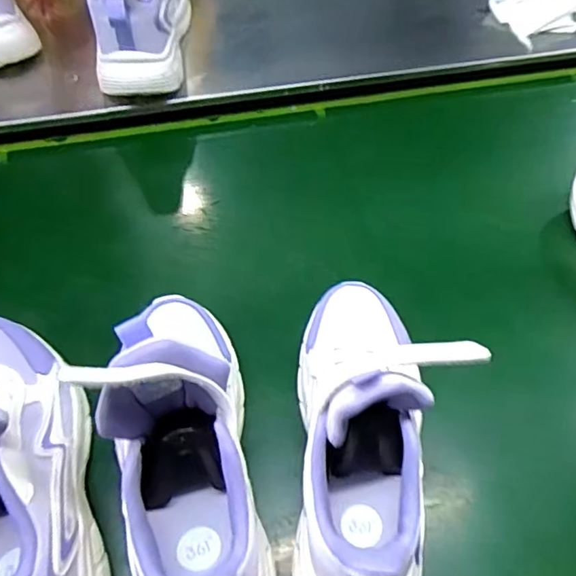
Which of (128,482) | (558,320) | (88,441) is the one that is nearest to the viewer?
(128,482)

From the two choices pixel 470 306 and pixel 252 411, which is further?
pixel 470 306

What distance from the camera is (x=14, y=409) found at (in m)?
0.343

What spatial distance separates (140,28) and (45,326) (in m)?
0.287

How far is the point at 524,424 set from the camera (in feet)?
1.727

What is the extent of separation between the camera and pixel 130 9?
1.692 ft

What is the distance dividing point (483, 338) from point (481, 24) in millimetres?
422

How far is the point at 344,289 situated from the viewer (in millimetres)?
420

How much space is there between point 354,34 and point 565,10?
283 mm

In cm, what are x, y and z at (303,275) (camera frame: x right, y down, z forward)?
(1.7, -1.1, 51.1)

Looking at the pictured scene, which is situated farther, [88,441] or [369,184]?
[369,184]

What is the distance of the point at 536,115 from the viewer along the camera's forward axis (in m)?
0.619

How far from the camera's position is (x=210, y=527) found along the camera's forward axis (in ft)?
1.123

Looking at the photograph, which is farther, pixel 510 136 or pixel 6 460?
pixel 510 136

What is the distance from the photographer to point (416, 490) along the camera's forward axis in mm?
296

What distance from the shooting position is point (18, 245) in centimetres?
54.3

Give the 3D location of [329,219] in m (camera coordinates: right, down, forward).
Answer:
(0.044, -0.067, 0.544)

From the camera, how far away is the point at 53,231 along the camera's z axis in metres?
0.559

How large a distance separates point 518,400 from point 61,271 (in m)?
0.470

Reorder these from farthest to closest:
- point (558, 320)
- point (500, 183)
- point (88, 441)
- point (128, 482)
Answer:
point (500, 183) > point (558, 320) > point (88, 441) > point (128, 482)

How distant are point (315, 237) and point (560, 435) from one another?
318mm

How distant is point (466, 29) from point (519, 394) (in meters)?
0.482

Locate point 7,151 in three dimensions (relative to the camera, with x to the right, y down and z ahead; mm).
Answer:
(-274, -133, 573)
